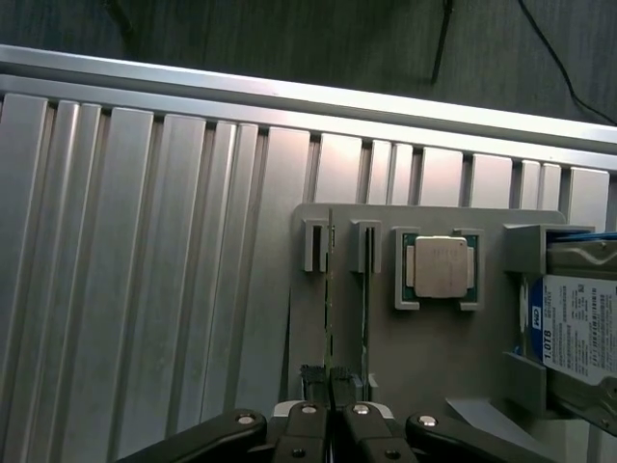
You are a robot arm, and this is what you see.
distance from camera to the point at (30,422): 26.9 centimetres.
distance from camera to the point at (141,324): 27.7 centimetres.
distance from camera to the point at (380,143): 29.2 centimetres.
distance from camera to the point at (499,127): 29.5 centimetres.
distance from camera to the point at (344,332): 27.3 centimetres.
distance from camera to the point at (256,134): 28.8 centimetres.
